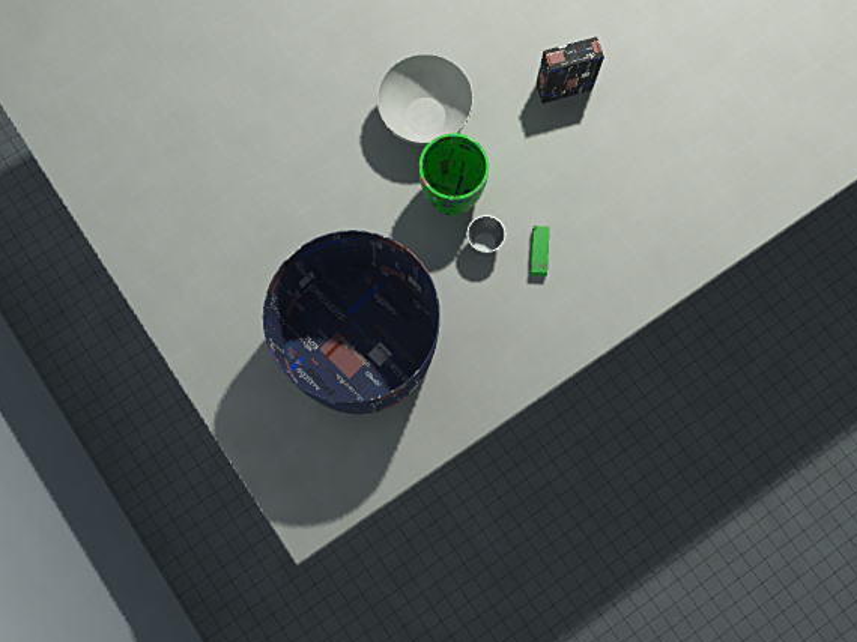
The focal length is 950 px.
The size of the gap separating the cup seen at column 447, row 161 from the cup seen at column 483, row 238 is 0.6 in.
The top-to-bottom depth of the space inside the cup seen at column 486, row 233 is 1.4 in.
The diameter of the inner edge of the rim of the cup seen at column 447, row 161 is 3.1 in.
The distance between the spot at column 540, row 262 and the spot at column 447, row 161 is 7.0 in.
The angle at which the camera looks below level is 76°.
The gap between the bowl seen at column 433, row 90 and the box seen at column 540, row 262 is 6.0 in.
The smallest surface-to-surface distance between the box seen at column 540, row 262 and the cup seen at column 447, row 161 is 3.1 in.
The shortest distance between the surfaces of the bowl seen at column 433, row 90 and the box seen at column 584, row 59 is 3.7 in.
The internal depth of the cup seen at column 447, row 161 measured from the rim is 3.5 in.
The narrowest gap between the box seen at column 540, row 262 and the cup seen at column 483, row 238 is 1.6 in.
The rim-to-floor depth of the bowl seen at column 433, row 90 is 2.1 in.
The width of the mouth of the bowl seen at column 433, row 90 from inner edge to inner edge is 4.8 in.
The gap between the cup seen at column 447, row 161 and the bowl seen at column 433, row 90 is 0.4 in.
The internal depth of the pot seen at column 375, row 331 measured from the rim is 4.9 in.
